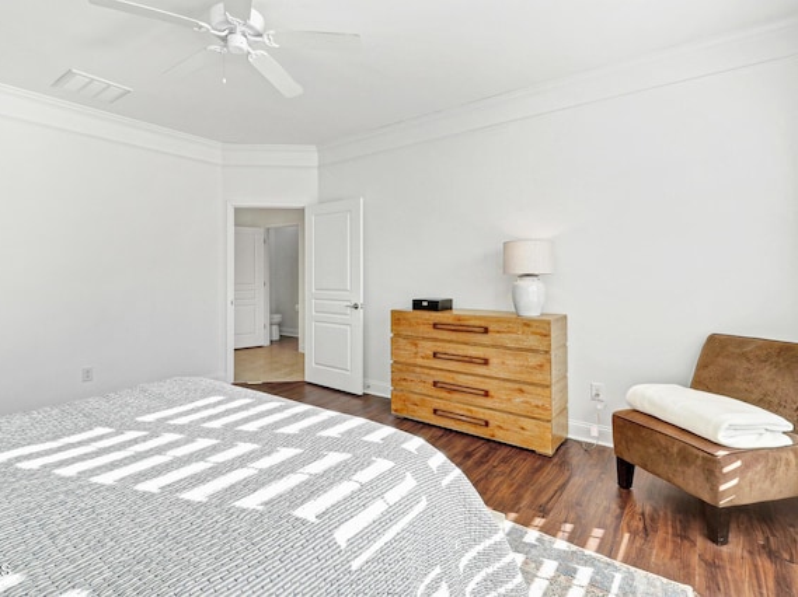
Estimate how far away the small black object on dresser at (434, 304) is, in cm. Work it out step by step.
Edges: (411, 304), (453, 304)
Real span ≈ 33.9 cm
Apparent span = 453 - 411 = 42 px
Focal length ≈ 440 px
Depth = focal length * real span / apparent span = 440 * 33.9 / 42 = 355.1 cm
